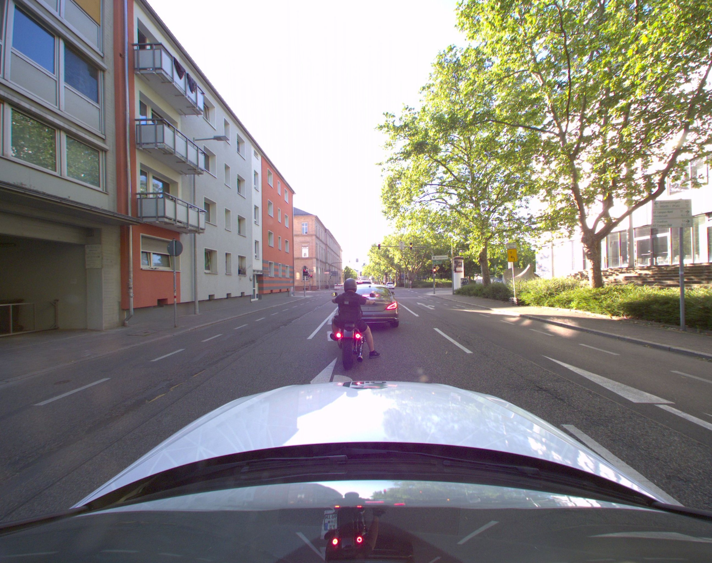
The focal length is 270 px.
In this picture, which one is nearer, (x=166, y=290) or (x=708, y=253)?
(x=166, y=290)

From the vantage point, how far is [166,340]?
310 inches

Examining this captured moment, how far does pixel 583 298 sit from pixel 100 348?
16173mm

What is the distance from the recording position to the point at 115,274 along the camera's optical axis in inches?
366

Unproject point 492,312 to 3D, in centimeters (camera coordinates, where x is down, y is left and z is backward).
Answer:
(156, -641, -1303)

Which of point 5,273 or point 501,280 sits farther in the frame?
point 501,280

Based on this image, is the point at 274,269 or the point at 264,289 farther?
the point at 274,269

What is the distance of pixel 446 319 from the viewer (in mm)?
10467

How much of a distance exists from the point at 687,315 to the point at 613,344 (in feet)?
9.92

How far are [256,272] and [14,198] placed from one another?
14852 mm

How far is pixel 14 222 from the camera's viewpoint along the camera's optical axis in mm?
7055

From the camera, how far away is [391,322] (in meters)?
8.56

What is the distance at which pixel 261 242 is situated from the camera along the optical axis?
22.2 metres

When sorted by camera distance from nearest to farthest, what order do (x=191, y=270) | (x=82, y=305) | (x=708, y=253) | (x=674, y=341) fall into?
(x=674, y=341) → (x=82, y=305) → (x=191, y=270) → (x=708, y=253)

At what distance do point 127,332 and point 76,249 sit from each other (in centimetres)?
334

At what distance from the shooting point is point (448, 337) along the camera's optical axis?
279 inches

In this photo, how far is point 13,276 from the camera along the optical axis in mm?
9114

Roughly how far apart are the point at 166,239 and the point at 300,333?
26.6 ft

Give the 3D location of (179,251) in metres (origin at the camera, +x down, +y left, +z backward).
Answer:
(-1.04, 6.62, -9.72)

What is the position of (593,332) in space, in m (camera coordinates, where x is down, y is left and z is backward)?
(1.54, -6.88, -7.88)

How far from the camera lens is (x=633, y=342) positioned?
665cm

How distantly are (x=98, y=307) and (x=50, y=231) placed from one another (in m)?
2.56

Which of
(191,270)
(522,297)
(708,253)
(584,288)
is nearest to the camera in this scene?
(584,288)
